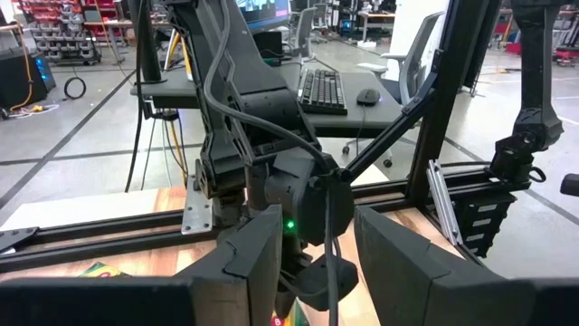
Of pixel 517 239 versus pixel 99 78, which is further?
pixel 99 78

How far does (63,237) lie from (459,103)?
159.11 inches

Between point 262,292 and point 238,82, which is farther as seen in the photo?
point 238,82

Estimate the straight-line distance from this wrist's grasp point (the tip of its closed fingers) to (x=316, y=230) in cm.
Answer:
14.5

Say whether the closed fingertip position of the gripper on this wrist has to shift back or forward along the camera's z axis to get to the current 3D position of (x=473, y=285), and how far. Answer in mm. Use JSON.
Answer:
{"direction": "back", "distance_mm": 63}

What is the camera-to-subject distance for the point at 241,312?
0.179 ft

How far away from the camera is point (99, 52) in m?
4.752

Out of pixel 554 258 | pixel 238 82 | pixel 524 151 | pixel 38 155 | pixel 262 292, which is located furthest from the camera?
pixel 38 155

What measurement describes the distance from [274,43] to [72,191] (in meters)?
1.866

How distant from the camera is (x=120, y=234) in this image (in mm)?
497

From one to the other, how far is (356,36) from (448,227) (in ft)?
17.814

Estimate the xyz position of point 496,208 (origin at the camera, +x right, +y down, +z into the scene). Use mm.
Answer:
(435, 92, 618)

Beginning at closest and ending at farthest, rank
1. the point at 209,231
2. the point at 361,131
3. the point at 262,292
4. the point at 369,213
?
1. the point at 262,292
2. the point at 369,213
3. the point at 209,231
4. the point at 361,131

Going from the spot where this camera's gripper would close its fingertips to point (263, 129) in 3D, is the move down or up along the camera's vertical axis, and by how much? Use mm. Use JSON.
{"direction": "up", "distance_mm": 53}

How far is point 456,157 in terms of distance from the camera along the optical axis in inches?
96.32

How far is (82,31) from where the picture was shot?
446.1 centimetres

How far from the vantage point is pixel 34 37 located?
4.232 meters

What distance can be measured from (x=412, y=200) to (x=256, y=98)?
41.5cm

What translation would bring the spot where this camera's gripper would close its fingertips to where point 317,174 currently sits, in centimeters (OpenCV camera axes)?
(1.2, -1.2, 13.6)

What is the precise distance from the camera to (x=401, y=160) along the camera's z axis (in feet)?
7.557

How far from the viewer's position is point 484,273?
61 millimetres

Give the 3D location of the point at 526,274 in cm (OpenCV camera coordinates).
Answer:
(118.7, 55.1, 146.3)

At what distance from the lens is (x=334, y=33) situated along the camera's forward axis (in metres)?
5.329

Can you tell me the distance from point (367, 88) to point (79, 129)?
3.047 metres

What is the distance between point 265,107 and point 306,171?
0.085 m

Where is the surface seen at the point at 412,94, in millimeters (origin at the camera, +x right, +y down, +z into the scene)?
(871, -511, 2101)

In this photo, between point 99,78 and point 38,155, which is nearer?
point 38,155
